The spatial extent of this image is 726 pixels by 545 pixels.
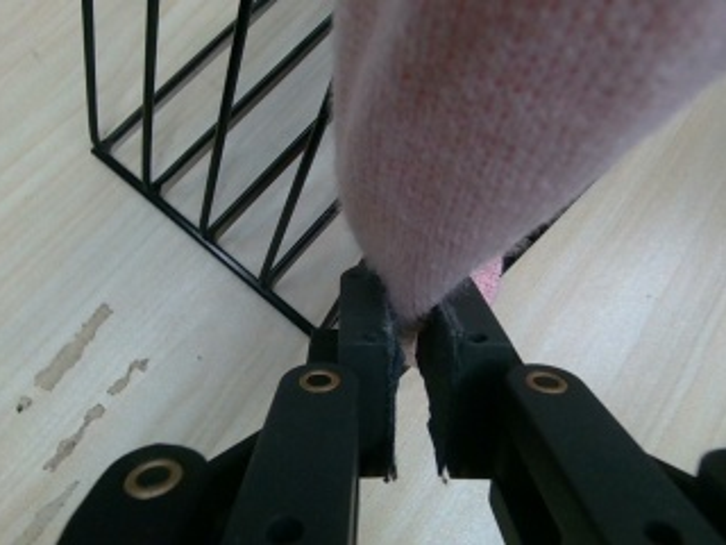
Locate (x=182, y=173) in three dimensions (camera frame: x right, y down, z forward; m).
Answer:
(-0.079, -0.043, 0.213)

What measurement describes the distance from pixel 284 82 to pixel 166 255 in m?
0.097

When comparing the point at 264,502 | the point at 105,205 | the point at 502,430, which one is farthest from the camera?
the point at 105,205

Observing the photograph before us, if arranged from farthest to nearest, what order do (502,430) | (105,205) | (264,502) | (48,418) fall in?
1. (105,205)
2. (48,418)
3. (502,430)
4. (264,502)

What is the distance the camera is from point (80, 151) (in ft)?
0.695

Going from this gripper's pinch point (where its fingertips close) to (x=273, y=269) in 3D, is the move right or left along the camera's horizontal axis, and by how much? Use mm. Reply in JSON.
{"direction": "left", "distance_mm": 46}

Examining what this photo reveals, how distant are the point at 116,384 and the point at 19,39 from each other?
6.61 inches

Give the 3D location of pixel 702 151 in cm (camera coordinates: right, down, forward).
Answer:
(16.3, -5.9, 23.7)

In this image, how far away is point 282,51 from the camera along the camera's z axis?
0.764 ft

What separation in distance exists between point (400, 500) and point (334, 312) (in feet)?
0.250

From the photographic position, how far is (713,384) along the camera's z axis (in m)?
0.208

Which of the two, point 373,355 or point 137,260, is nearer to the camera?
point 373,355

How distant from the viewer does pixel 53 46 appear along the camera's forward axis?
0.734 ft

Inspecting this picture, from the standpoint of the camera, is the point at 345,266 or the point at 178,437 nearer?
the point at 178,437

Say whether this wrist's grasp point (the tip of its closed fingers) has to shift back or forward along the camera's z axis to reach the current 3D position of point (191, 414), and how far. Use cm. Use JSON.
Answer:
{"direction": "forward", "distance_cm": 7.6}

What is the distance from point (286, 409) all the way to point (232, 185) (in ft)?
0.540

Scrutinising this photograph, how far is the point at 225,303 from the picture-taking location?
0.200 meters

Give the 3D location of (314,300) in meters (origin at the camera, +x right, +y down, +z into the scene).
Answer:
(-0.020, 0.012, 0.204)

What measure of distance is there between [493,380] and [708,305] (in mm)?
192

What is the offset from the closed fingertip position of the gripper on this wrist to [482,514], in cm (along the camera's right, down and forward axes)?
(3.6, 8.6, 7.6)

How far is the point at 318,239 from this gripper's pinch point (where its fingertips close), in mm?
104

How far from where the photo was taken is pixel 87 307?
7.70 inches

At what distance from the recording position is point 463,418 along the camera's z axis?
7.9cm

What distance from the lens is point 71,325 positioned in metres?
0.193

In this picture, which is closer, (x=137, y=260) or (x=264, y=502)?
(x=264, y=502)

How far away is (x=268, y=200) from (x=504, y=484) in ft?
0.543

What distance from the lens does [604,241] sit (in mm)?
221
